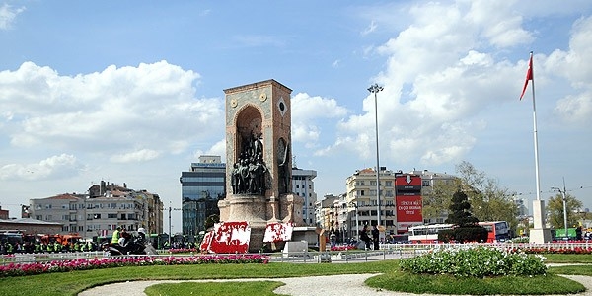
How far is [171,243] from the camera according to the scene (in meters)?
79.4

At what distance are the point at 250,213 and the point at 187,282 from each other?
23143 mm

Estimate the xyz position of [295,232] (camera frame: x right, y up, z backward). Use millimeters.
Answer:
(-32, -5414, -40500)

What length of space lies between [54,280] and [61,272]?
360cm

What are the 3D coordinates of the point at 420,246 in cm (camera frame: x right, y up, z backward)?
(831, -653, -4200)

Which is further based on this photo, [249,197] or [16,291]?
[249,197]

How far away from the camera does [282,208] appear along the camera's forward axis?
43.1m

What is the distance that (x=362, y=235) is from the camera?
41.3 metres

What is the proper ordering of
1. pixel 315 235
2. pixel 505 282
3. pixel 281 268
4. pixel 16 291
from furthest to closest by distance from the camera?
pixel 315 235 → pixel 281 268 → pixel 16 291 → pixel 505 282

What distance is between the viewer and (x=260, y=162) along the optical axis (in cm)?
4428

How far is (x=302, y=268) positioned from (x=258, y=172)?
1918cm

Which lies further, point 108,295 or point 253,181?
point 253,181

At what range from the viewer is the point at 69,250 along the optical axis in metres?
55.0

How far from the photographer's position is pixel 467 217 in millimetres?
54125

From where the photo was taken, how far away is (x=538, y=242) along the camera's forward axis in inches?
1432

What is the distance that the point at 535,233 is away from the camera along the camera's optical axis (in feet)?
120

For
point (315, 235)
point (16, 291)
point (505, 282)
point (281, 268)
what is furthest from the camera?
point (315, 235)

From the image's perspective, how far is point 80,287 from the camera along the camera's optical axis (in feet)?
63.5

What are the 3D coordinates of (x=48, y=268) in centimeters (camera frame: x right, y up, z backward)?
(-976, -477, -2491)

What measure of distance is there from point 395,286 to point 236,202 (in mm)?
27927

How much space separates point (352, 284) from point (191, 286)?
4630mm

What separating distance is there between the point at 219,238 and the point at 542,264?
87.2ft

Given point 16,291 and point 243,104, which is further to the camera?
point 243,104
